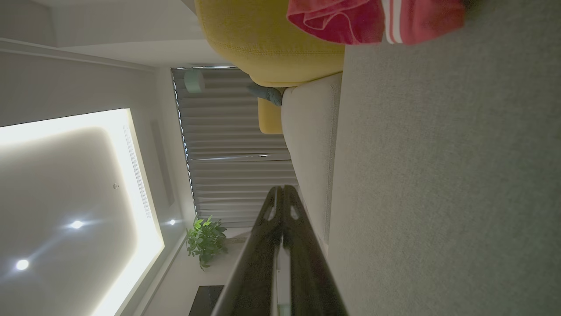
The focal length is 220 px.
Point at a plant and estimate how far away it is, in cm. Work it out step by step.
Position in the image: (207, 237)
Opposite edges: (189, 252), (222, 226)
Apparent size = sqrt((222 - 189)**2 + (252 - 226)**2) = 42 px
Actual size ~ 64.6 cm
Distance from the camera = focal length * actual size / apparent size = 220 * 64.6 / 42 = 338.4 cm
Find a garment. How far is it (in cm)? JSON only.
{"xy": [406, 20], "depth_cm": 13.0}
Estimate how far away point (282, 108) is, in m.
2.173
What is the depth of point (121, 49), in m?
1.807
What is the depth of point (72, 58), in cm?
184.7
